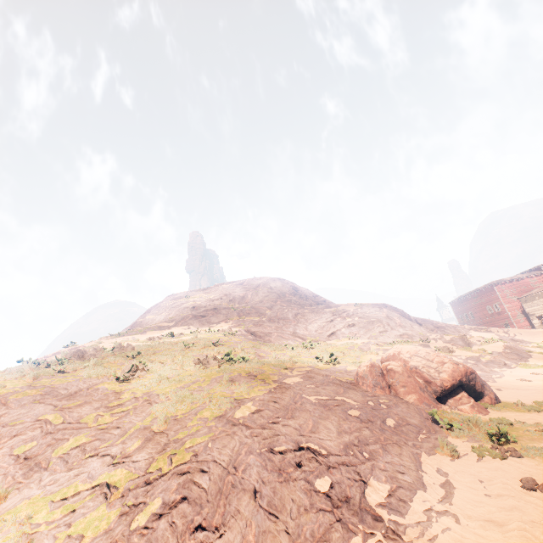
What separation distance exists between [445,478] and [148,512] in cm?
624

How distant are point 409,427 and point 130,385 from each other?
30.5 ft

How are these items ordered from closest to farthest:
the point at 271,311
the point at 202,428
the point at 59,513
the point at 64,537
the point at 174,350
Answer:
the point at 64,537 < the point at 59,513 < the point at 202,428 < the point at 174,350 < the point at 271,311

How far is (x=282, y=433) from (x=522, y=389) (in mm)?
13366

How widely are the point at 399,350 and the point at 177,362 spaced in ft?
33.3

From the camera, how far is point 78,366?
11.0 m

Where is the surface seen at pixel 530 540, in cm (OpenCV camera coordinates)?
(425, 442, 445)

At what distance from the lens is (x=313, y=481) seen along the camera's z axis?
5.59 meters

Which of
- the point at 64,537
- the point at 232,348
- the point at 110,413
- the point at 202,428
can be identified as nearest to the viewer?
the point at 64,537

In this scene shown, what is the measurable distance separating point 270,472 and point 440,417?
6.81 meters

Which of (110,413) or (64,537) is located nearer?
(64,537)

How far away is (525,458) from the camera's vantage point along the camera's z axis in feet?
22.2

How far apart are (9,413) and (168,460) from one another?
17.6ft

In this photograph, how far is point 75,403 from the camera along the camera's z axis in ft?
27.0

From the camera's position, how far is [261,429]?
6844mm

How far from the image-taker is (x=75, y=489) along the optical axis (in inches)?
209

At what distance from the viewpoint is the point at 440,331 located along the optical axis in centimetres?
3859

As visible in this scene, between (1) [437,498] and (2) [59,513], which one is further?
(1) [437,498]

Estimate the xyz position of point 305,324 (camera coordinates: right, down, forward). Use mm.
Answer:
(3950, 6250, 32000)

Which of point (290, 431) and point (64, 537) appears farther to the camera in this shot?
point (290, 431)

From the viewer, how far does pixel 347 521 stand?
4918 millimetres

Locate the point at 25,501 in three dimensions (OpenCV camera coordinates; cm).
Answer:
(-468, 439, 518)

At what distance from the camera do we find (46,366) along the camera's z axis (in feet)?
36.4
